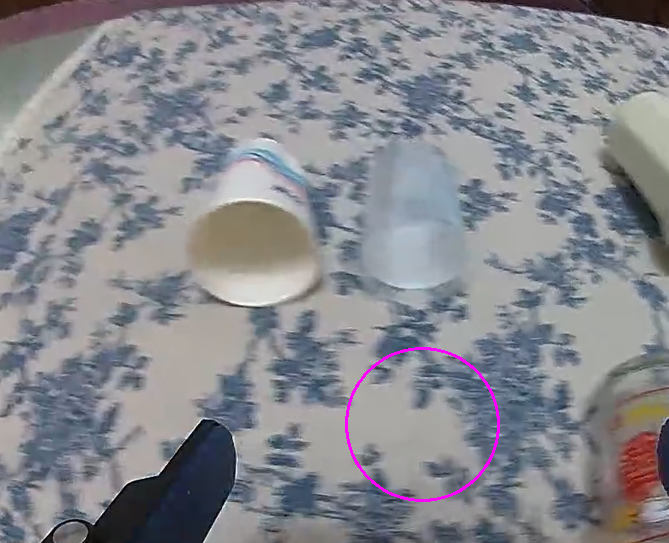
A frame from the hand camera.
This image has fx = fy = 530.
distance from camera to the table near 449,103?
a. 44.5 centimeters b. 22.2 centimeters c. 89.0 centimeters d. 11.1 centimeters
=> a. 44.5 centimeters
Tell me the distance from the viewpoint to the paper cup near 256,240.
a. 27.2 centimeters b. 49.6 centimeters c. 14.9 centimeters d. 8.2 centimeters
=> a. 27.2 centimeters
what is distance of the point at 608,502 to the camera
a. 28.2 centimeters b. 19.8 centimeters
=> b. 19.8 centimeters
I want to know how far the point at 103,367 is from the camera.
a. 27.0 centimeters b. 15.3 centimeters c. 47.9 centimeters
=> a. 27.0 centimeters
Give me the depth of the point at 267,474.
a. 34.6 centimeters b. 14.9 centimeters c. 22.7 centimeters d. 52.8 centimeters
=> c. 22.7 centimeters
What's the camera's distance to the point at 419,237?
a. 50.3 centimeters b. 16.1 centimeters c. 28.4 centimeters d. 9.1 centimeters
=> c. 28.4 centimeters
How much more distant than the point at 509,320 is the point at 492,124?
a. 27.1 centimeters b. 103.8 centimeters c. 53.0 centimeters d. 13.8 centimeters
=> d. 13.8 centimeters
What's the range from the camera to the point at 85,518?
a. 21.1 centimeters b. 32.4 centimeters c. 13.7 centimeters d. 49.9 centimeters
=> a. 21.1 centimeters
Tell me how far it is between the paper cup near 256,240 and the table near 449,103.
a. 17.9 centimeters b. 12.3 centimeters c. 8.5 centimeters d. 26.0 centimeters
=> d. 26.0 centimeters
